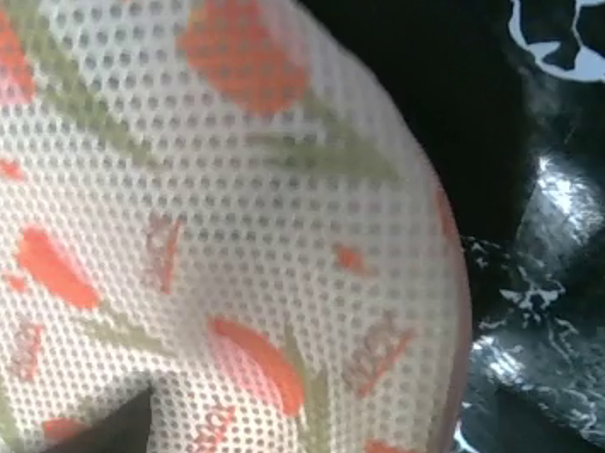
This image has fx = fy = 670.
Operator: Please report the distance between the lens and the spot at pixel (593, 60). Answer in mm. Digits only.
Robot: 112
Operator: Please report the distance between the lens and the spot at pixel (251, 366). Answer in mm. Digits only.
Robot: 128
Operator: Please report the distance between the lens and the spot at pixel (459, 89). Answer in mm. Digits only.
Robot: 126
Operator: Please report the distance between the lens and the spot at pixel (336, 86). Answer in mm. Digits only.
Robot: 109
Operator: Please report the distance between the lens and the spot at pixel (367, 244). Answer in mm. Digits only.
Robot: 112
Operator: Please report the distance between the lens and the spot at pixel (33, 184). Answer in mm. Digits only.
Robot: 128
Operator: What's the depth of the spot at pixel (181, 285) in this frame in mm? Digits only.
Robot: 125
